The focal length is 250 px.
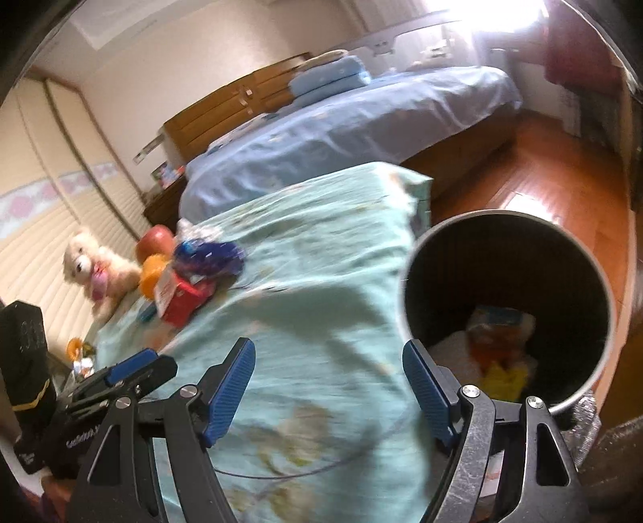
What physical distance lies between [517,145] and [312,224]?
1.610 meters

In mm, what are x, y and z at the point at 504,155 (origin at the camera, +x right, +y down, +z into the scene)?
(1007, -679, 1010)

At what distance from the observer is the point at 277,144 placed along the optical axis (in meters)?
0.555

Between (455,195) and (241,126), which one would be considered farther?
(241,126)

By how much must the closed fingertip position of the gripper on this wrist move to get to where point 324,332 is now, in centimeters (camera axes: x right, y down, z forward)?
(-0.2, 0.3, 4.3)

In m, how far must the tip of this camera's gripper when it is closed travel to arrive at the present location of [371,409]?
0.044

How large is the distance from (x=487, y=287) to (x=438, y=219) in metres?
0.730

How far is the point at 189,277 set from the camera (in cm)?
27.2

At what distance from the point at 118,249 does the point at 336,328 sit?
5.517 ft

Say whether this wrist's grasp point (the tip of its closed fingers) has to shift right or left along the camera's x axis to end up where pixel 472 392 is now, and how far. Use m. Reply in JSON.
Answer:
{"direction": "right", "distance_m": 0.050}

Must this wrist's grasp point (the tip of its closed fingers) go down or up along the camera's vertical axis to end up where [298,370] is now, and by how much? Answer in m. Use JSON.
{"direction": "down", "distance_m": 0.028}

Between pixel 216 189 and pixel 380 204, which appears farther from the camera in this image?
pixel 216 189

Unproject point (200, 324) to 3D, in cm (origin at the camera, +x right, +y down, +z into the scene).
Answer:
(-13.4, 5.1, 23.9)

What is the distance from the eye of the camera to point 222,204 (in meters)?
0.515

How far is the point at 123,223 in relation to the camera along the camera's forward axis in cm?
133.7

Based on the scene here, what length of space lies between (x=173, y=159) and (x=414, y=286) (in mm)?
2540

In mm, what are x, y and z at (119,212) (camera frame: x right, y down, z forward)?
(-1490, -458, 1282)

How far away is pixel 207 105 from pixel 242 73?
507 mm

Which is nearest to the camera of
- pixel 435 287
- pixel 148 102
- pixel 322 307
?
pixel 322 307

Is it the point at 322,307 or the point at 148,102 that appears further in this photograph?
the point at 148,102

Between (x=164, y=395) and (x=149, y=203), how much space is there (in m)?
2.297

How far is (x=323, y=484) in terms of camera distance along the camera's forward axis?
0.098 m

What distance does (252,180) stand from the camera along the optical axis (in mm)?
533

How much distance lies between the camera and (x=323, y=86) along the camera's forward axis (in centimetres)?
130.4

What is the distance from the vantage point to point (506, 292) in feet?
0.773

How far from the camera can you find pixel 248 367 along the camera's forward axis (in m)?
0.106

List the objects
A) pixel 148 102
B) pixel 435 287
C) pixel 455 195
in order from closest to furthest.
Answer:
pixel 435 287
pixel 455 195
pixel 148 102
